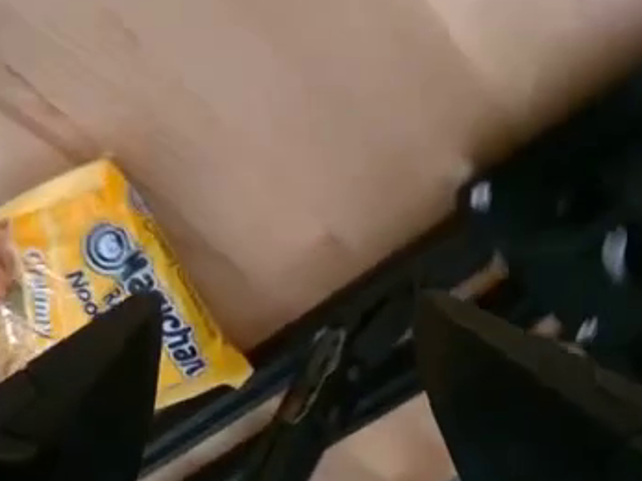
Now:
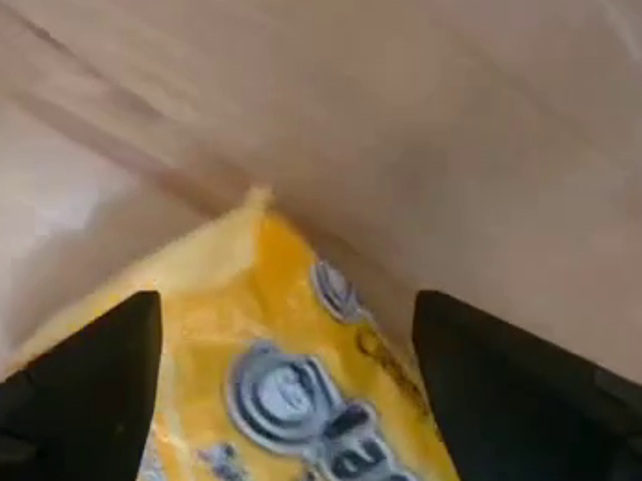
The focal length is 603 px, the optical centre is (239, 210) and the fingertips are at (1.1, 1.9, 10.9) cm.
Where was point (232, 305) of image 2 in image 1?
[89, 204]
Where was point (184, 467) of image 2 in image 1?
[56, 281]
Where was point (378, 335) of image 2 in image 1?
[153, 222]
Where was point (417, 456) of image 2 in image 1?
[168, 284]
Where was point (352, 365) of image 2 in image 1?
[141, 235]
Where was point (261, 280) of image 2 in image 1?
[105, 194]
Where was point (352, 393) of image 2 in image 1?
[140, 248]
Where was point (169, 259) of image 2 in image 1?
[59, 182]
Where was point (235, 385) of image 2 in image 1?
[87, 241]
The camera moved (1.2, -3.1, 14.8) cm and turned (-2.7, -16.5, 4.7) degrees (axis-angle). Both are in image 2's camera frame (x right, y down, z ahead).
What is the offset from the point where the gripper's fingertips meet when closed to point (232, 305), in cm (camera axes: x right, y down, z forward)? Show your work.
Same point in image 1: (89, 204)
Lens distortion: small
Without the rotation = (89, 204) rotated by (2.7, 16.5, -4.7) degrees = (264, 181)
Disparity in y = 181 - 305 = -124 px
Pixels from centre = 181 - 210 = -29 px
Depth = (focal length * move down - pixels from centre * move ahead) / disparity = (603 * (-3.1) - (-29) * 14.8) / (-124) = (-1869.3 - (-429.2)) / (-124) = -1440.1 / (-124) = 11.6 cm
Right of the camera = (x - centre x) * depth / focal length = (232 - 239) * 11.6 / 603 = -0.1 cm
Down from the camera = (y - centre y) * depth / focal length = (305 - 210) * 11.6 / 603 = 1.8 cm
Offset = (right, down, depth) - fingertips = (-0.1, 1.8, 11.6) - (1.1, 1.9, 10.9) = (-1.2, -0.1, 0.7) cm
Is that point where the fingertips would close? maybe
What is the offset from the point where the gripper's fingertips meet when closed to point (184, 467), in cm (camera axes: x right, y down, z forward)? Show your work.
Same point in image 1: (56, 281)
Lens distortion: small
Without the rotation = (56, 281) rotated by (2.7, 16.5, -4.7) degrees = (240, 257)
Disparity in y = 257 - 467 = -210 px
Pixels from centre = 257 - 210 = 47 px
Depth = (focal length * move down - pixels from centre * move ahead) / disparity = (603 * (-3.1) - 47 * 14.8) / (-210) = (-1869.3 - 695.6) / (-210) = -2564.9 / (-210) = 12.2 cm
Right of the camera = (x - centre x) * depth / focal length = (184 - 239) * 12.2 / 603 = -1.1 cm
Down from the camera = (y - centre y) * depth / focal length = (467 - 210) * 12.2 / 603 = 5.2 cm
Offset = (right, down, depth) - fingertips = (-1.1, 5.2, 12.2) - (1.1, 1.9, 10.9) = (-2.2, 3.3, 1.3) cm
Is that point where the fingertips would close? no
